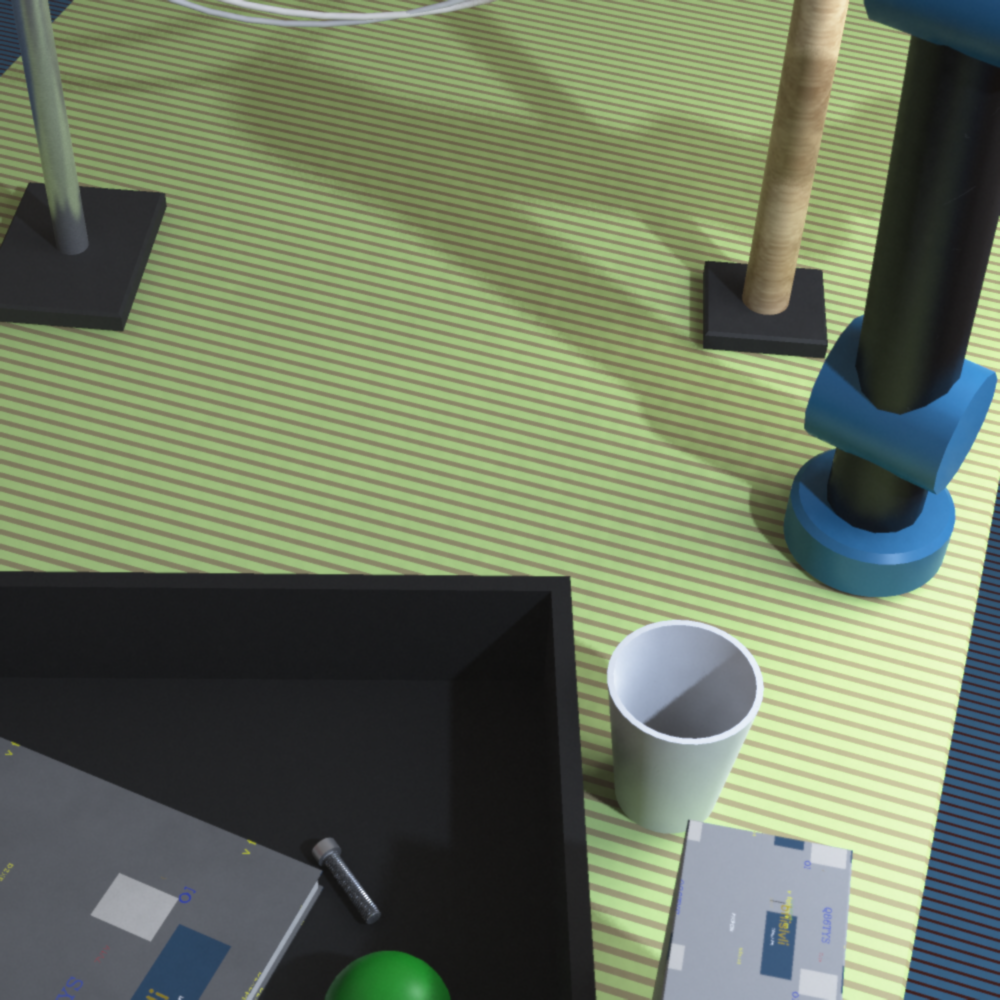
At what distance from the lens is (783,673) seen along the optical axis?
0.932 metres

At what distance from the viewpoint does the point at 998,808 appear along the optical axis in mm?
1640

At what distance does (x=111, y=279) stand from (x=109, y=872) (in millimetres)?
436

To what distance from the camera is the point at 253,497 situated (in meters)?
1.006

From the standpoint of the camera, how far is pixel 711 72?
4.352ft

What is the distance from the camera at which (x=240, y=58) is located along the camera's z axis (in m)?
1.317

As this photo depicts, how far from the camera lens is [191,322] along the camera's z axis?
1.109 metres

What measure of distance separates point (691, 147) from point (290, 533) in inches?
18.09

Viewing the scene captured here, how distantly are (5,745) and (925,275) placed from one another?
1.619 feet

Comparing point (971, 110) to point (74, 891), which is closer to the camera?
point (971, 110)

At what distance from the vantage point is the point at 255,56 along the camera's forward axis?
1.320 m

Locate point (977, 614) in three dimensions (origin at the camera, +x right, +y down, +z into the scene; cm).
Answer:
(48.9, 11.7, 180.3)

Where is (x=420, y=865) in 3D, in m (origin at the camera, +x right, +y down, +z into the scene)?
(-0.038, 0.174, 0.840)

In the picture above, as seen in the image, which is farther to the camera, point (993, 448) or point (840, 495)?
point (993, 448)

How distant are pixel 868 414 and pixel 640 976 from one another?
303mm

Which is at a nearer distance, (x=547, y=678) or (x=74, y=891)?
(x=74, y=891)

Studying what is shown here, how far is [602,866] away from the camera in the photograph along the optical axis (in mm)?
846
